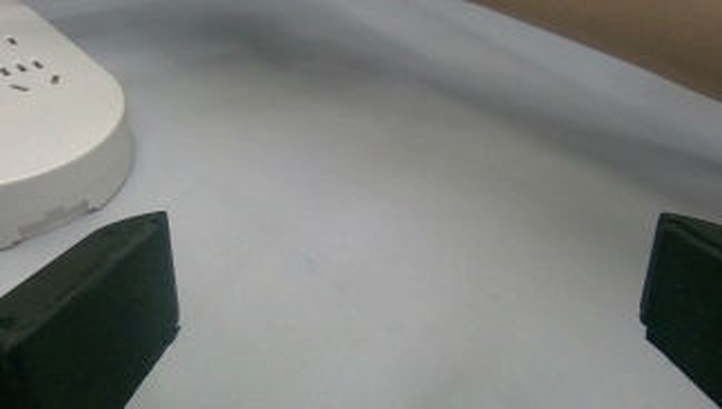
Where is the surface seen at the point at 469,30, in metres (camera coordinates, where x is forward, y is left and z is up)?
(0.418, -0.096, 0.153)

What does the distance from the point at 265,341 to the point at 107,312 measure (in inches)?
3.96

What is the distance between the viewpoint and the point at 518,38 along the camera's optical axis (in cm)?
42.6

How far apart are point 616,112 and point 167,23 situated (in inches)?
12.82

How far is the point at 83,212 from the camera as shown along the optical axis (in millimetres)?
187

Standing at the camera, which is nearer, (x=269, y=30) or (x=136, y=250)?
(x=136, y=250)

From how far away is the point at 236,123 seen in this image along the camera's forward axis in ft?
0.83

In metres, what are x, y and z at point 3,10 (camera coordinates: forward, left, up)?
(0.235, 0.177, 0.097)

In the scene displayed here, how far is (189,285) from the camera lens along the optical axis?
176 millimetres

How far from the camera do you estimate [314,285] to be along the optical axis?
0.612 ft

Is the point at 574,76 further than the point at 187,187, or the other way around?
the point at 574,76

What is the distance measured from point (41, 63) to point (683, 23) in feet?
0.93

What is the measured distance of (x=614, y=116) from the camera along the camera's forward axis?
1.142 ft

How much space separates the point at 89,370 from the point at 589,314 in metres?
0.19

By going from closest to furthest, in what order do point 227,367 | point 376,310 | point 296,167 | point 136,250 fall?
point 136,250 → point 227,367 → point 376,310 → point 296,167

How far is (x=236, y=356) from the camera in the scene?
6.28 inches

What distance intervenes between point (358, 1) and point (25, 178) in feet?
1.07

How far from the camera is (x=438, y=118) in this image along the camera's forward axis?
296 millimetres

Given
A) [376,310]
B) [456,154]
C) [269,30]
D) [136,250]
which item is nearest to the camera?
[136,250]

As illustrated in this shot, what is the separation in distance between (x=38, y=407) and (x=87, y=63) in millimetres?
200

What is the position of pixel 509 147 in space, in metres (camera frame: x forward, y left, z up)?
(0.288, -0.089, 0.034)

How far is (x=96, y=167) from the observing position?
0.601 ft
